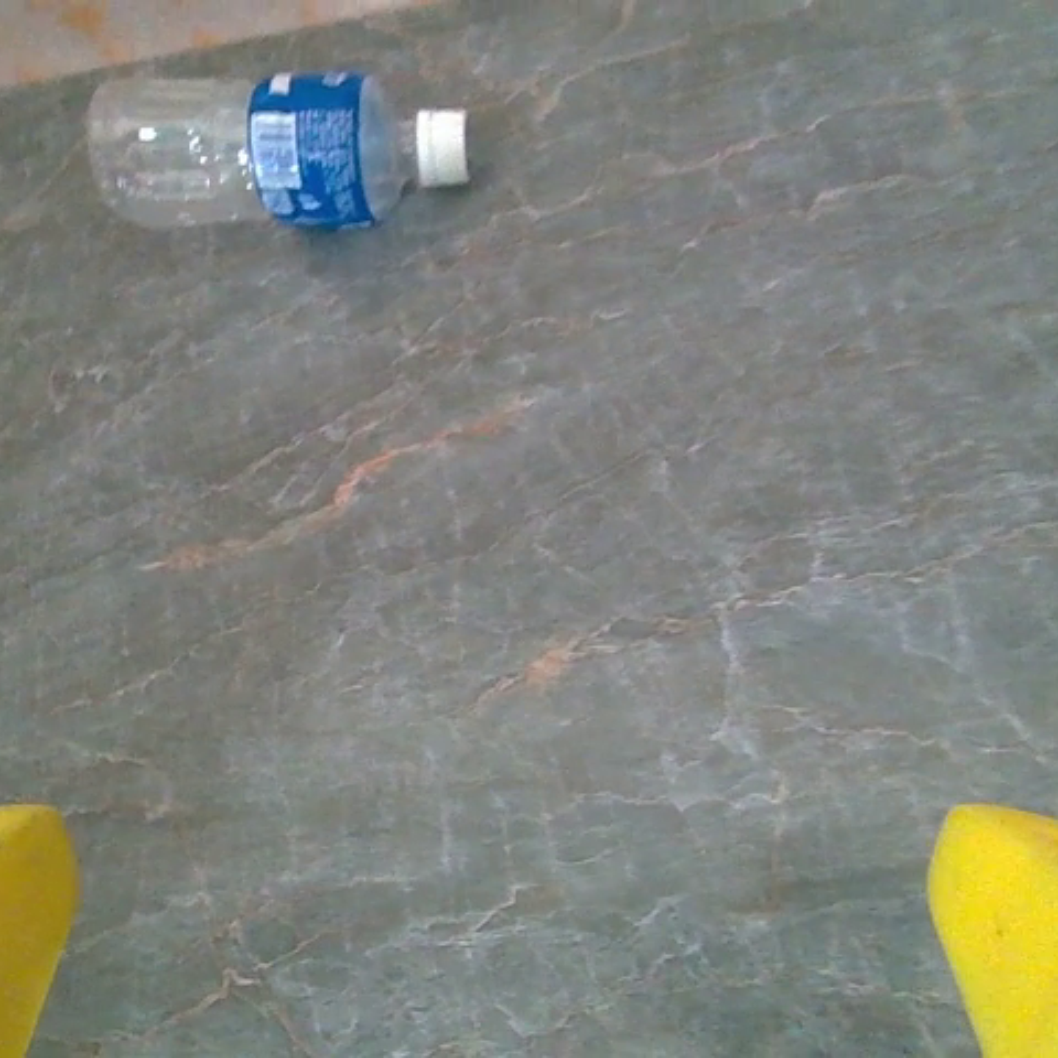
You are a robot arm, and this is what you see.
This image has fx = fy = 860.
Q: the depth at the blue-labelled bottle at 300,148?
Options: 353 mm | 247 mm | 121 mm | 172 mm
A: 353 mm
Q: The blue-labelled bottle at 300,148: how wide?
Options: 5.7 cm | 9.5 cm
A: 5.7 cm
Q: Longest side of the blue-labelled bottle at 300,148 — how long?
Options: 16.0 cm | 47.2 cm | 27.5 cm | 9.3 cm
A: 16.0 cm
